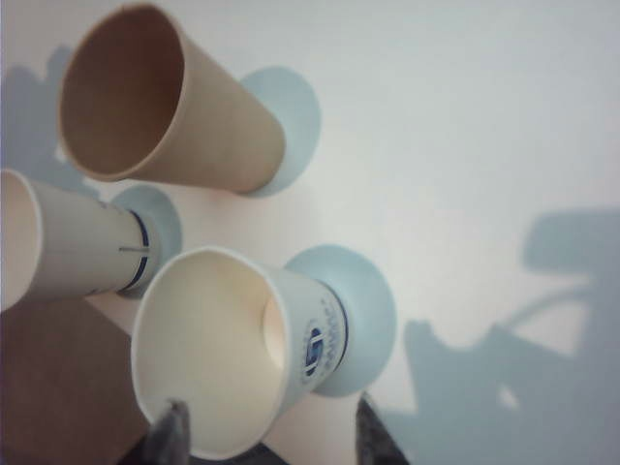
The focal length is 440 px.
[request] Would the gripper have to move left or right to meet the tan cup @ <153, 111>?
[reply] left
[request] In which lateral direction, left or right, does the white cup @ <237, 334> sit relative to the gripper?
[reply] left
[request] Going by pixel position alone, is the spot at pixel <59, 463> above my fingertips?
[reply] no
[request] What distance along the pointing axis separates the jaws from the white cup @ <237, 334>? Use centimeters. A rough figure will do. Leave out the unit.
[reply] 10
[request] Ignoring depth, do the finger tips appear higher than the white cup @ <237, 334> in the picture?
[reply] no
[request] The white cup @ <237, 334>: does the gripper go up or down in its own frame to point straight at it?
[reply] down
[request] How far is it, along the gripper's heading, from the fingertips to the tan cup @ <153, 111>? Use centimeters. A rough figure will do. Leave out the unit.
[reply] 16
